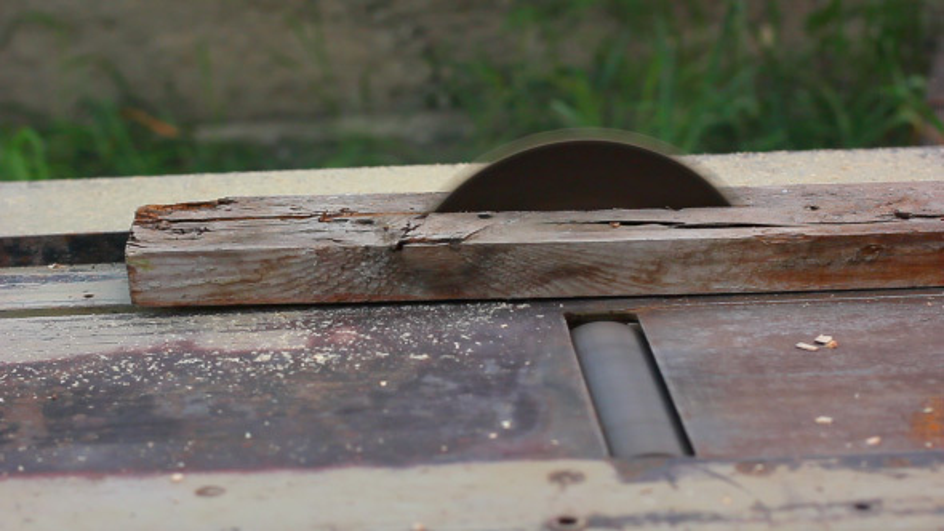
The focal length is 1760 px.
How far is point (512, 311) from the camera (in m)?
1.343
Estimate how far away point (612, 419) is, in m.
1.177
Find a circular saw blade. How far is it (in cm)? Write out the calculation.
Location: (583, 178)
Endpoints: (461, 181), (711, 178)
Span in the image = sqrt((711 - 461)**2 + (181 - 178)**2) = 250 px
Real span ~ 20.5 cm
Depth = focal length * real span / span in the image = 1760 * 20.5 / 250 = 144.3 cm
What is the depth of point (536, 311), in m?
1.341
